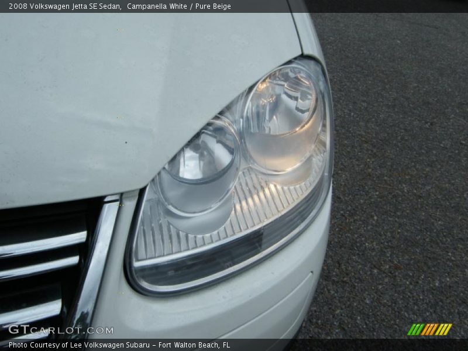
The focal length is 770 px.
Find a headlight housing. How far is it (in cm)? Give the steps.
Location: (238, 185)
Edges: (140, 291), (327, 85)
Span in the image = √((327 - 140)² + (291 - 85)²) = 278 px
Physical span ≈ 50.0 cm
Depth = focal length × physical span / span in the image = 770 × 50.0 / 278 = 138.5 cm
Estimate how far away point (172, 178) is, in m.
1.32
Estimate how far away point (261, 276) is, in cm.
135.3
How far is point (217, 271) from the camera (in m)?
1.33
